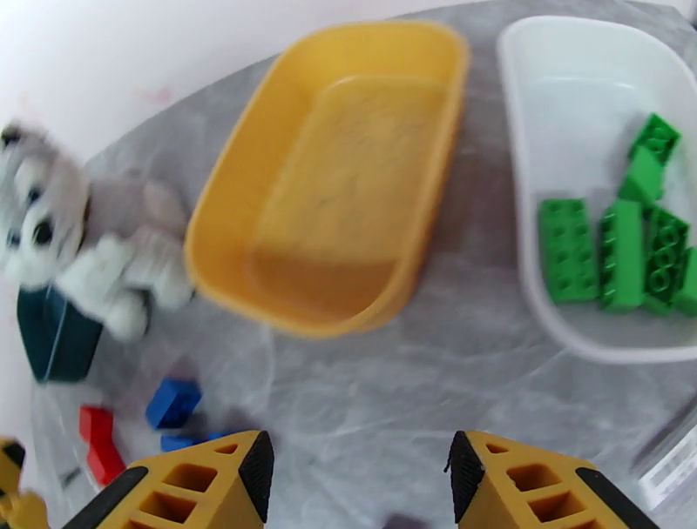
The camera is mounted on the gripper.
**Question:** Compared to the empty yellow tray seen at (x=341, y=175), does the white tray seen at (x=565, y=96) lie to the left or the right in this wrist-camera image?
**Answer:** Right.

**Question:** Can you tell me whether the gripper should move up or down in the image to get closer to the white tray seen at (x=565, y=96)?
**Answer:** Up.

